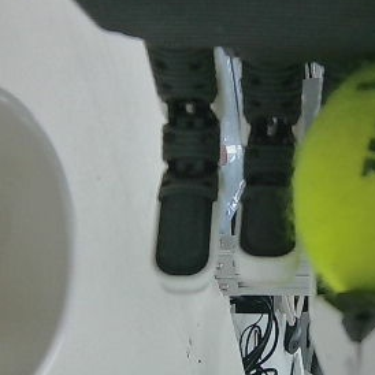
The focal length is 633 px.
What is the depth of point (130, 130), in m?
0.48
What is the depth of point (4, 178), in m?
0.22
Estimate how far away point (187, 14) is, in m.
0.10
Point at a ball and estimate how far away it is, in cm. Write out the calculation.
Position in the image: (363, 187)
Opposite edges: (341, 293), (370, 65)
Apparent size = sqrt((370 - 341)^2 + (293 - 65)^2) = 230 px
Physical size ≈ 4.1 cm
Depth = focal length * physical size / apparent size = 633 * 4.1 / 230 = 11.3 cm
